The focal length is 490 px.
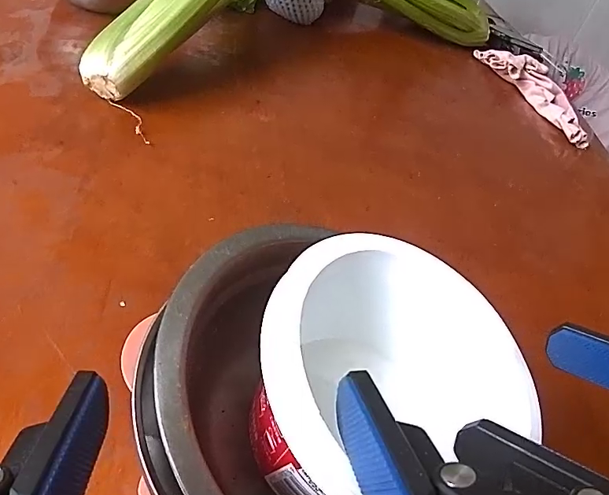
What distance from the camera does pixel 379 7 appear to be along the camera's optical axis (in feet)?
1.797

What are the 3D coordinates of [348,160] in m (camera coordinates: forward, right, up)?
(0.356, 0.033, 0.064)

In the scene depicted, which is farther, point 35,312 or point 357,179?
point 357,179

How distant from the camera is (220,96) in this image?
0.356 m

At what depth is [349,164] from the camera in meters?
0.354

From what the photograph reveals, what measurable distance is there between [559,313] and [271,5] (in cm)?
41.2

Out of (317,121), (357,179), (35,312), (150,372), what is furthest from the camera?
(317,121)

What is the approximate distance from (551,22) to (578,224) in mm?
1119

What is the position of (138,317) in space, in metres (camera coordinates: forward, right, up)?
(0.220, -0.079, -0.034)

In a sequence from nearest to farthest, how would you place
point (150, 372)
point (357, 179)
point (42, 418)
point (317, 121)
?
point (150, 372) < point (42, 418) < point (357, 179) < point (317, 121)

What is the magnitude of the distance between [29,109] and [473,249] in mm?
332

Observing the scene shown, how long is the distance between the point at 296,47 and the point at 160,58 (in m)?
0.183

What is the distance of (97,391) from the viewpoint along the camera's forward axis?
0.342 feet

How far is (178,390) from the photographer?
119 millimetres

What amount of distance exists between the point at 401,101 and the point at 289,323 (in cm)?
37.3

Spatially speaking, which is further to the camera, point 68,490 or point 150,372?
point 150,372

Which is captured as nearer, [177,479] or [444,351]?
[177,479]

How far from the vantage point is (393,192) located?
350 mm

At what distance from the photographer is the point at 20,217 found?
0.752 ft

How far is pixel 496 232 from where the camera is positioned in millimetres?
368

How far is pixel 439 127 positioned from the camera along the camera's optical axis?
445mm

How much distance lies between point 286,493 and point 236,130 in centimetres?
25.6

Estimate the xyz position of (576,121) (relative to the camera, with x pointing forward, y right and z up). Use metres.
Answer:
(0.584, 0.387, 0.173)
